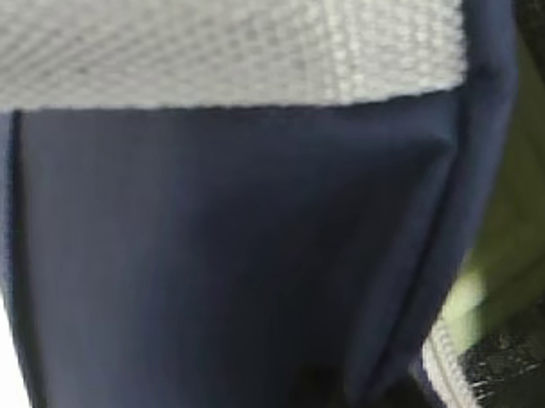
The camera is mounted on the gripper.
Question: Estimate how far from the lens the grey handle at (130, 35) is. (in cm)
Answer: approx. 10.2 centimeters

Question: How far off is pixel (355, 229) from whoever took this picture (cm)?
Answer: approx. 11.2 centimeters

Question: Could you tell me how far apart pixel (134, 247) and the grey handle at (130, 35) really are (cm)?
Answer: approx. 4.7 centimeters

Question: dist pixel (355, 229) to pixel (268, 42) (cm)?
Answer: approx. 2.7 centimeters

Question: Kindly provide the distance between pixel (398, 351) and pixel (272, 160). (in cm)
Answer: approx. 2.9 centimeters

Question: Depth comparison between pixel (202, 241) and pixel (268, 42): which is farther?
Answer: pixel (202, 241)

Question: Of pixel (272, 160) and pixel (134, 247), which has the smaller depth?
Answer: pixel (272, 160)

